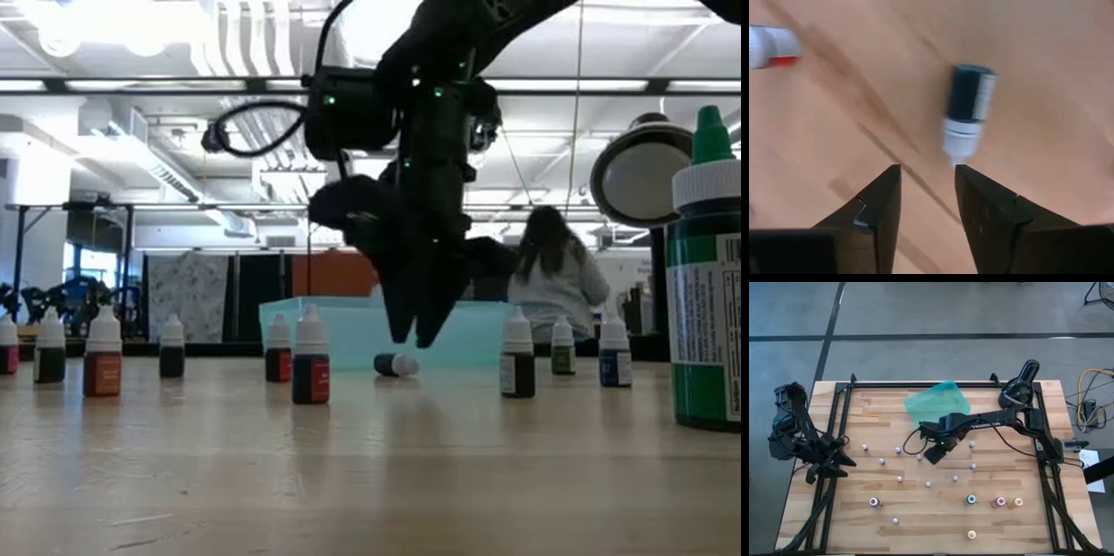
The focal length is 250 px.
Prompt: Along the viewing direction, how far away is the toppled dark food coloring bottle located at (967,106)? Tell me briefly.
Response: 117 millimeters from the camera.

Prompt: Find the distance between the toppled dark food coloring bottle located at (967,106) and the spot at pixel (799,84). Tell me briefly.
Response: Close to 91 millimeters.

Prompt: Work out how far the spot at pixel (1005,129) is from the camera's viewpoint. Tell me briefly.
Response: Depth: 130 millimeters.

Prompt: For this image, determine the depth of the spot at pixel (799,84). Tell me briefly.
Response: Depth: 129 millimeters.

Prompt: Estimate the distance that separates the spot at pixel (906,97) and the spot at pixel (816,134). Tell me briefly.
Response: roughly 57 millimeters

